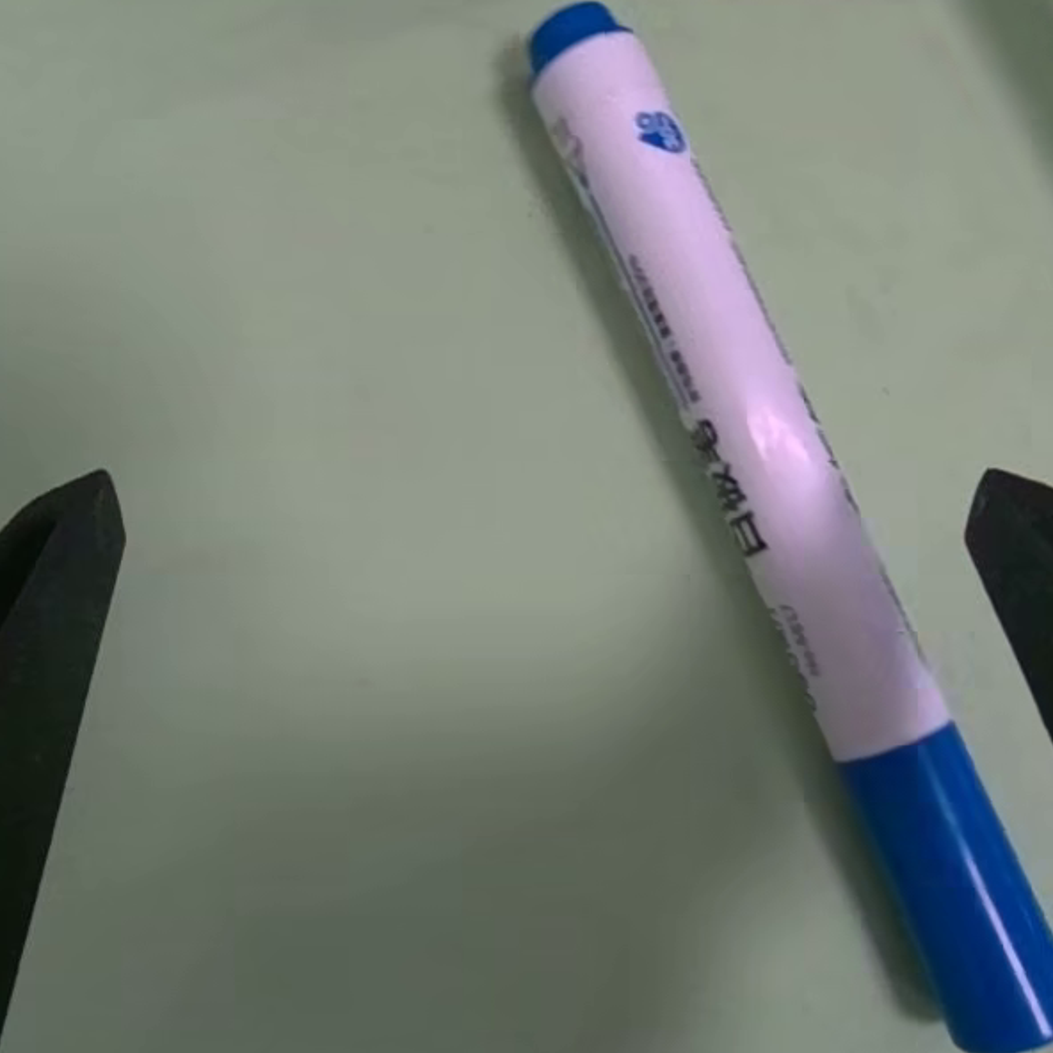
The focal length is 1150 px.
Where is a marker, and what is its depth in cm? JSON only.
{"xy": [747, 409], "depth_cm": 14.7}
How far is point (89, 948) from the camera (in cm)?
15.1
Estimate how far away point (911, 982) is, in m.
0.149
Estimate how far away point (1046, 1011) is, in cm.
13.5
